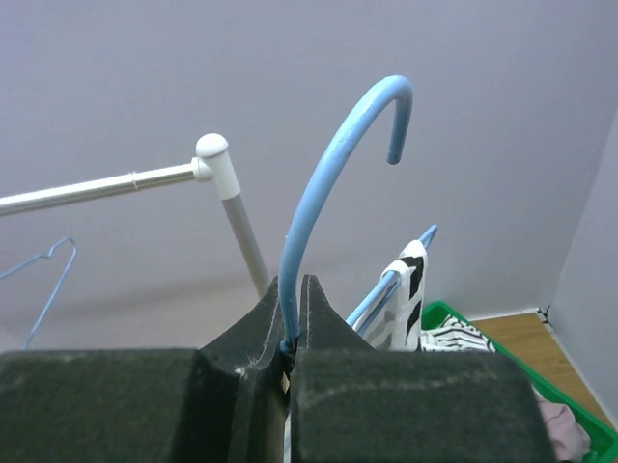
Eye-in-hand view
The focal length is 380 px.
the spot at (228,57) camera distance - 51.9 centimetres
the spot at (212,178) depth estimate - 38.9 centimetres
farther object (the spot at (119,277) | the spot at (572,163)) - the spot at (119,277)
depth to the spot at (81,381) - 3.2 centimetres
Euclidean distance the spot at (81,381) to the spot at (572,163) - 78.0 centimetres
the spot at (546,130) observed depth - 60.7 centimetres
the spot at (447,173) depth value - 64.5 centimetres
